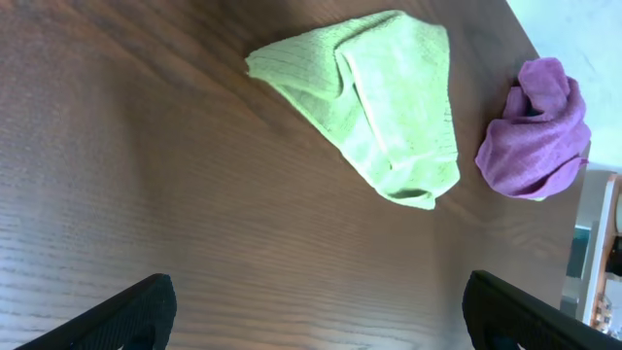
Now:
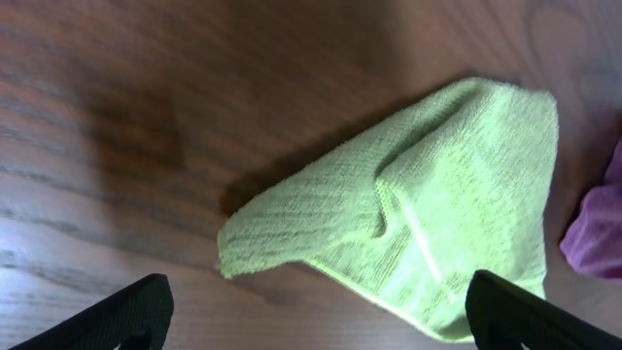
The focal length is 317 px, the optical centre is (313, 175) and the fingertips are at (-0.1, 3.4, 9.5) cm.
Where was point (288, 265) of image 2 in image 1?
[281, 106]
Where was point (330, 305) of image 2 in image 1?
[310, 147]
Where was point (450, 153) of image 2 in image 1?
[379, 40]
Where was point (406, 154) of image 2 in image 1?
[352, 38]
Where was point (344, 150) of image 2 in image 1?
[313, 33]
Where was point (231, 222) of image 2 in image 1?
[253, 51]
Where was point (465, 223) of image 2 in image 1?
[395, 97]
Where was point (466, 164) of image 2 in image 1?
[390, 49]
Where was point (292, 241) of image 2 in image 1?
[288, 67]
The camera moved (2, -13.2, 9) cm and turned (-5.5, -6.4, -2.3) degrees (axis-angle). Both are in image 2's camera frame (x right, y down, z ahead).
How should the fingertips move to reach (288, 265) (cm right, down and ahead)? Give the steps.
Same point in image 1: (281, 106)
Lens distortion: small
Without the rotation = (281, 106) rotated by (5.5, 6.4, 2.3) degrees = (320, 73)
Parallax in y = 73 - 265 = -192 px
Pixels from centre = 73 - 175 = -102 px
Depth = (focal length * move down - pixels from centre * move ahead) / parallax = (317 * (-13.2) - (-102) * 9) / (-192) = (-4184.4 - (-918)) / (-192) = -3266.4 / (-192) = 17.0 cm
Right of the camera = (x - centre x) * depth / focal length = (288 - 313) * 17.0 / 317 = -1.3 cm
Down from the camera = (y - centre y) * depth / focal length = (265 - 175) * 17.0 / 317 = 4.8 cm
Offset = (right, down, depth) - fingertips = (-1.3, 4.8, 17.0) - (-0.1, 3.4, 9.5) = (-1.2, 1.4, 7.5) cm
Would closing now pinch that exact spot? no
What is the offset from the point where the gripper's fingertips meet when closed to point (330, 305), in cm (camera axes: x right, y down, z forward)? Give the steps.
Same point in image 1: (310, 147)
Lens distortion: small
Without the rotation = (310, 147) rotated by (5.5, 6.4, 2.3) degrees = (348, 116)
Parallax in y = 116 - 305 = -189 px
Pixels from centre = 116 - 175 = -59 px
Depth = (focal length * move down - pixels from centre * move ahead) / parallax = (317 * (-13.2) - (-59) * 9) / (-189) = (-4184.4 - (-531)) / (-189) = -3653.4 / (-189) = 19.3 cm
Right of the camera = (x - centre x) * depth / focal length = (330 - 313) * 19.3 / 317 = 1.0 cm
Down from the camera = (y - centre y) * depth / focal length = (305 - 175) * 19.3 / 317 = 7.9 cm
Offset = (right, down, depth) - fingertips = (1.0, 7.9, 19.3) - (-0.1, 3.4, 9.5) = (1.1, 4.5, 9.8) cm
Would closing now pinch that exact spot? no
